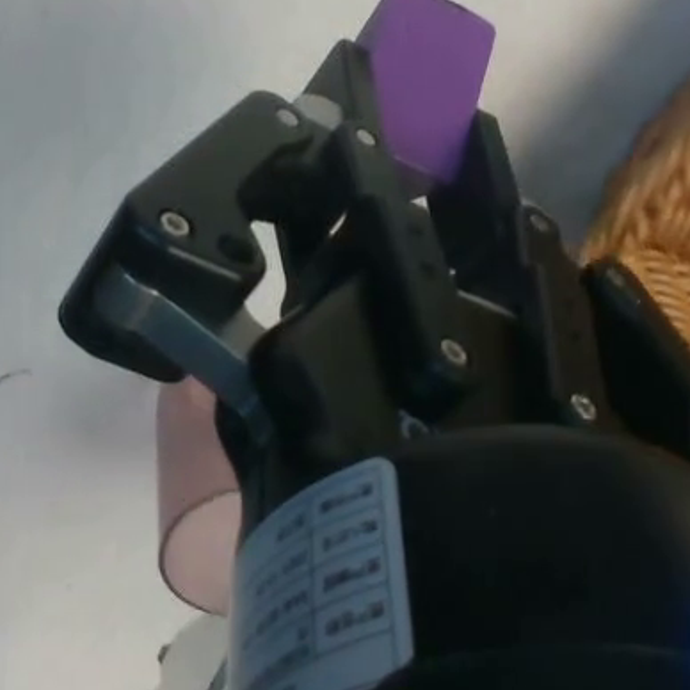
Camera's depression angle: 52°
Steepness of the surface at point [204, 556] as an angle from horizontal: 3°
